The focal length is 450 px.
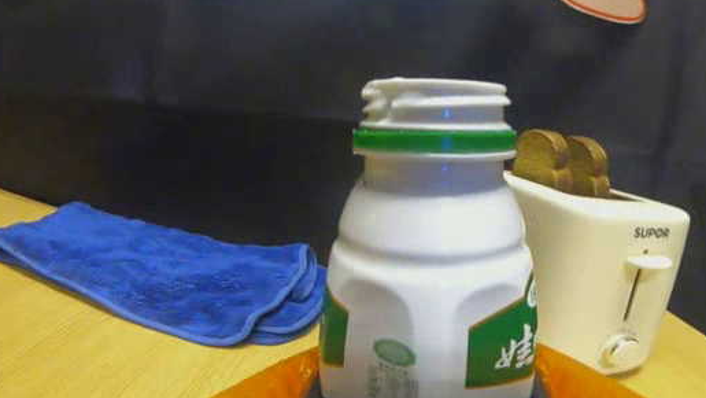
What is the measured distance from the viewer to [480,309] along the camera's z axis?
0.08 meters

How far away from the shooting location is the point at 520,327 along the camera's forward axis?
87 millimetres

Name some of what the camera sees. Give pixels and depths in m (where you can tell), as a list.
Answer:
- white toaster (606, 280): 0.259 m
- table (91, 369): 0.249 m
- water bottle (428, 313)
- blue towel (154, 287): 0.352 m

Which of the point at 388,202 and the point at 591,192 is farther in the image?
the point at 591,192

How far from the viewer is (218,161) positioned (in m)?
0.47

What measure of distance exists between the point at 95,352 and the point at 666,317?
23.25 inches

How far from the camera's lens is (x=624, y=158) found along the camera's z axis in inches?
18.47

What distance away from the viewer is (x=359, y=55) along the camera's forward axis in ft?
1.43

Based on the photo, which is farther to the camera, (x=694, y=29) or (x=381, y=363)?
(x=694, y=29)

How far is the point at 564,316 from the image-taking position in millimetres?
276

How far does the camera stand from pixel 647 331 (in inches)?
10.72

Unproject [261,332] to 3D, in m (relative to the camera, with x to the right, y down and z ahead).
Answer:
(-0.078, 0.125, 0.342)

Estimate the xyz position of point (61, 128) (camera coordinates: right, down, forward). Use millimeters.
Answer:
(-393, -91, 479)

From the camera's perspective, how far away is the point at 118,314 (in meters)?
0.33

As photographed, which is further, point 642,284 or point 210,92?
point 210,92

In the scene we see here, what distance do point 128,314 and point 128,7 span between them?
385 millimetres

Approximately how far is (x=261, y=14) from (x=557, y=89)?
13.77 inches

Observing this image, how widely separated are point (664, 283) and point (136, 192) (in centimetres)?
55.7
